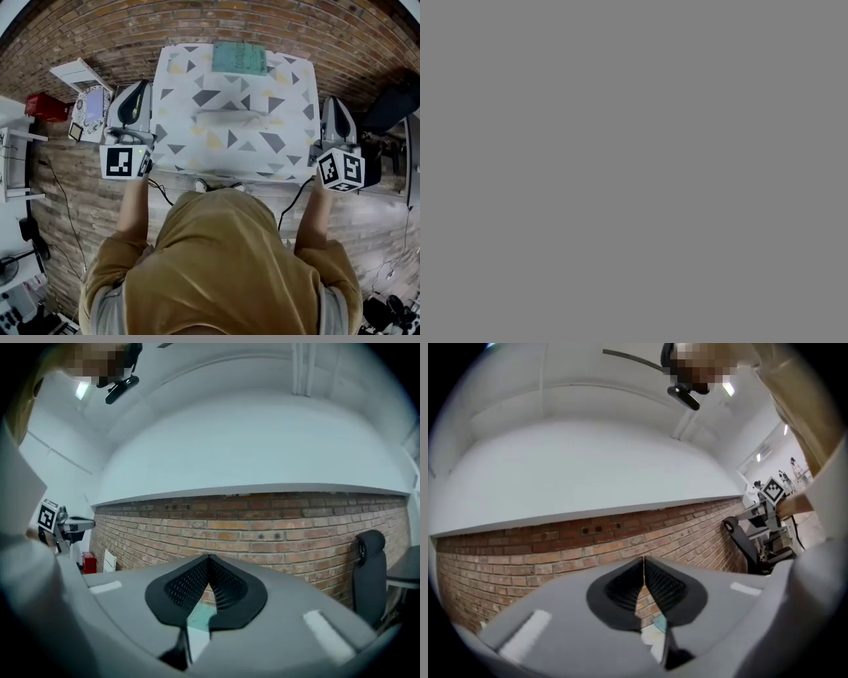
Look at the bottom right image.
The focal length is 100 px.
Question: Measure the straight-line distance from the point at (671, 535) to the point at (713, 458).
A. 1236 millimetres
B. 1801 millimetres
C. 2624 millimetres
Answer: C

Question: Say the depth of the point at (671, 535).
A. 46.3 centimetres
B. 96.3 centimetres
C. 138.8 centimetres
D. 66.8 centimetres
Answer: D

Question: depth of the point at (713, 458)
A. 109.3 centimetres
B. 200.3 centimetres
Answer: B

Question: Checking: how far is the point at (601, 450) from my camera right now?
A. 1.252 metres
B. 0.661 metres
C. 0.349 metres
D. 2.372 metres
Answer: B

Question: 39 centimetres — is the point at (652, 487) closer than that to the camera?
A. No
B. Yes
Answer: A

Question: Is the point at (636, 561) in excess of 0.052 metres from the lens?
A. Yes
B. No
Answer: A

